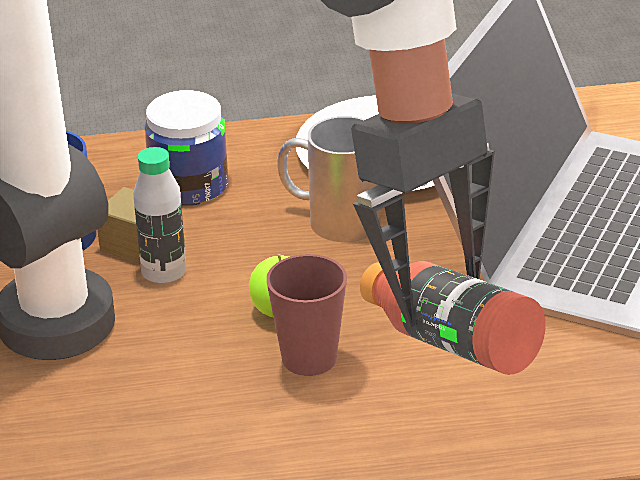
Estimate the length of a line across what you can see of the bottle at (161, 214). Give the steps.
True size ≈ 4.4 cm
Endpoints: (136, 217), (181, 212)
Size in the image = √((181 − 136)² + (217 − 212)²) = 45 px
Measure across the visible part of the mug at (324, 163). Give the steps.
True size ≈ 12.5 cm
Endpoints: (317, 122), (339, 241)
Size in the image = √((339 − 317)² + (241 − 122)²) = 121 px
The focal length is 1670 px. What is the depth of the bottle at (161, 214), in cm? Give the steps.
Depth = focal length × true size ÷ size in the image = 1670 × 4.4 ÷ 45 = 163.3 cm
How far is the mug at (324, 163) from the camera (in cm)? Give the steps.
Depth = focal length × true size ÷ size in the image = 1670 × 12.5 ÷ 121 = 172.5 cm
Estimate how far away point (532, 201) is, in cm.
174.0
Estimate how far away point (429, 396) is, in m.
1.53
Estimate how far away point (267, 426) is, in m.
1.51
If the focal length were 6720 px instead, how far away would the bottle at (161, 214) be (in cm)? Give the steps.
Depth = focal length × true size ÷ size in the image = 6720 × 4.4 ÷ 45 = 657.1 cm
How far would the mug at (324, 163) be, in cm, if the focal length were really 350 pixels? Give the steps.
Depth = focal length × true size ÷ size in the image = 350 × 12.5 ÷ 121 = 36.2 cm
